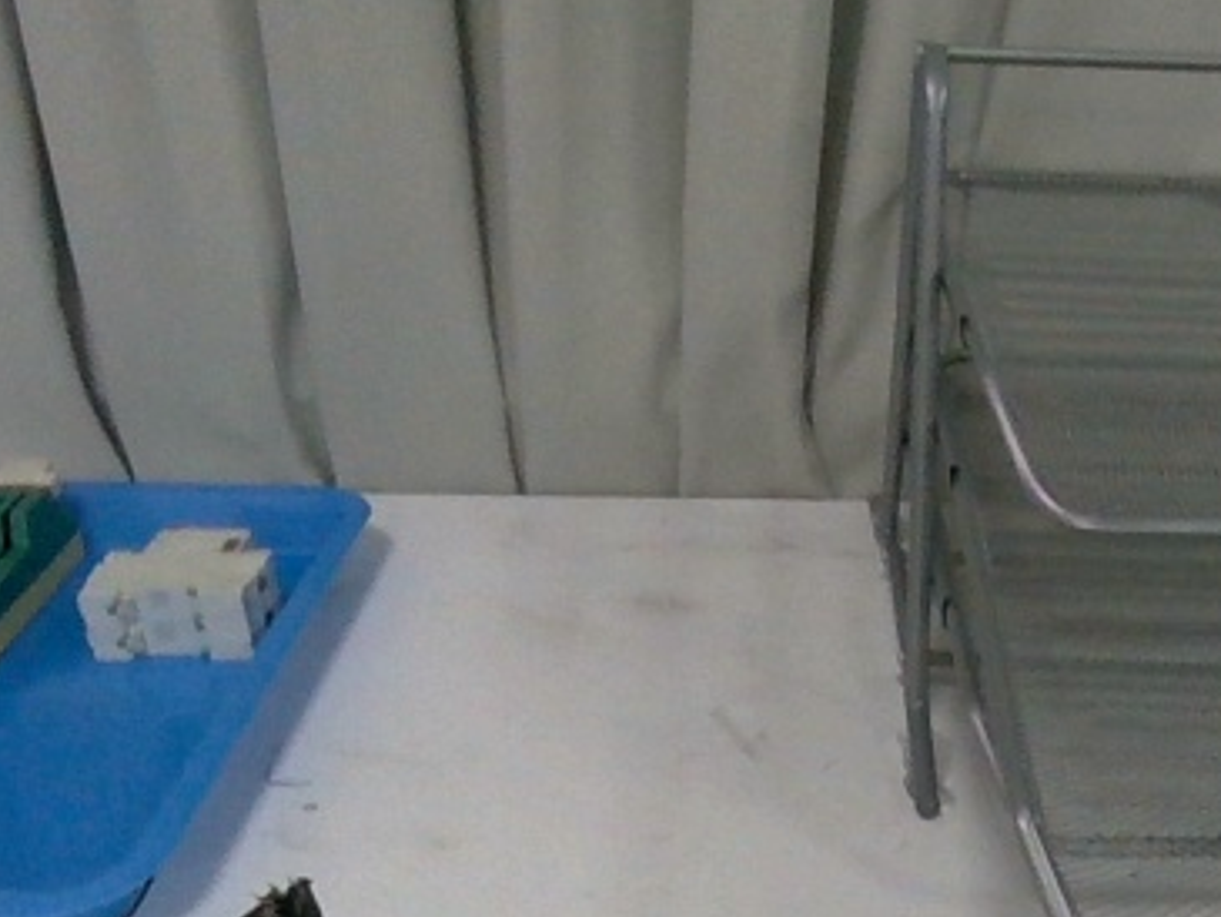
Measuring sideways from the white block at (x=178, y=600), which edge of the frame, left or right, could a ruler reach only in the longest distance?
=> Right
To group a napkin with the white block at (x=178, y=600), which side of the photo, left or right, should it be placed on?
=> Left
